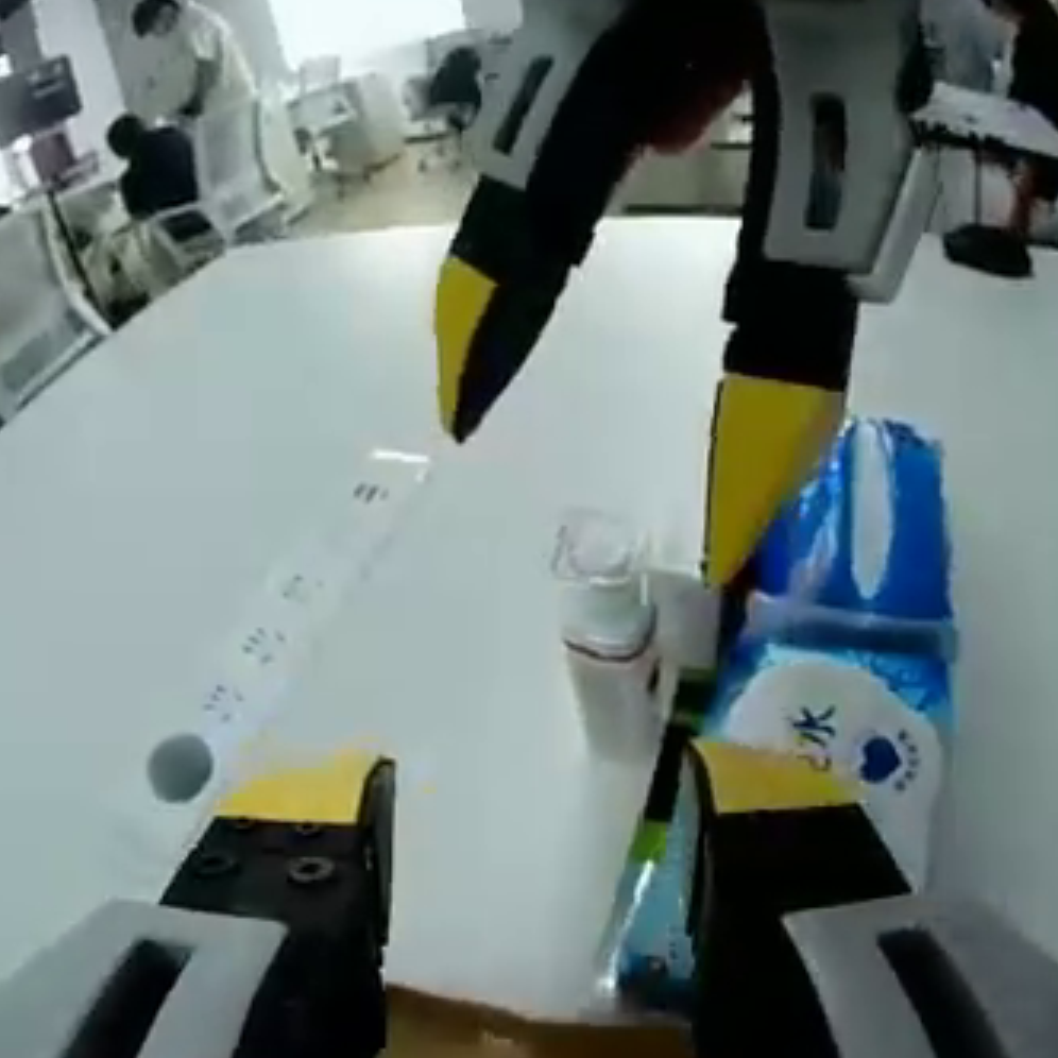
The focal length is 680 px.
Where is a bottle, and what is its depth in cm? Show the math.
Position in the image: (603, 600)
Endpoints: (565, 641), (654, 633)
Apparent size = √((654 − 565)² + (641 − 633)²) = 89 px
Physical size ≈ 2.9 cm
Distance from the camera = focal length × physical size / apparent size = 680 × 2.9 / 89 = 22.2 cm
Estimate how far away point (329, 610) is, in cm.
35.8
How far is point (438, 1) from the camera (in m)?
4.055
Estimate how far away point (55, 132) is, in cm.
265.5
